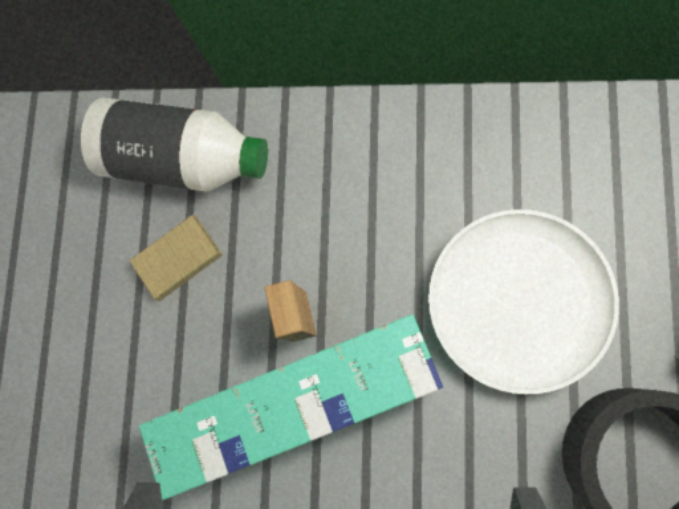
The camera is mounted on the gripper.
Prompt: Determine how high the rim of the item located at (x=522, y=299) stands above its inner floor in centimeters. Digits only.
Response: 1.7

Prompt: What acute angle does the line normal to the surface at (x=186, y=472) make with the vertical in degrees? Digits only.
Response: 0

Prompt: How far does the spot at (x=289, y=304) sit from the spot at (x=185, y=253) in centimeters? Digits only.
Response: 11.8

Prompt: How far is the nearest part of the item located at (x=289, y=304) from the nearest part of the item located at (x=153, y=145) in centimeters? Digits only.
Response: 8.7

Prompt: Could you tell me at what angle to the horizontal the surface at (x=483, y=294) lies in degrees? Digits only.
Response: 0

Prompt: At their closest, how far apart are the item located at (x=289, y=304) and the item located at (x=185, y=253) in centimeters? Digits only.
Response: 5.9

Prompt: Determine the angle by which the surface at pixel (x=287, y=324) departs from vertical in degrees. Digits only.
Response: 90

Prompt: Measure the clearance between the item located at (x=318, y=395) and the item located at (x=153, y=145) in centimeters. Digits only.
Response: 13.8

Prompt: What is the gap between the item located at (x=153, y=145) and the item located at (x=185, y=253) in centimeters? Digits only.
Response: 2.0

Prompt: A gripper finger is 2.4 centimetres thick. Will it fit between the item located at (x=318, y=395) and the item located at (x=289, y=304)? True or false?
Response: false

